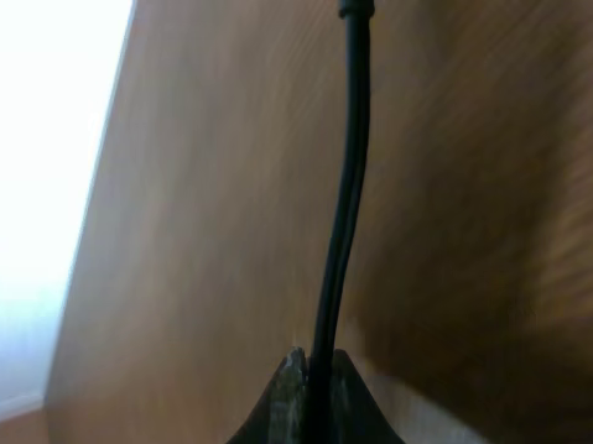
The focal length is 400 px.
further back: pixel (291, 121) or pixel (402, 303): pixel (291, 121)
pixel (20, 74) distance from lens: 23 cm
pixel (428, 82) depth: 9 cm
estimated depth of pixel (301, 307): 13 cm
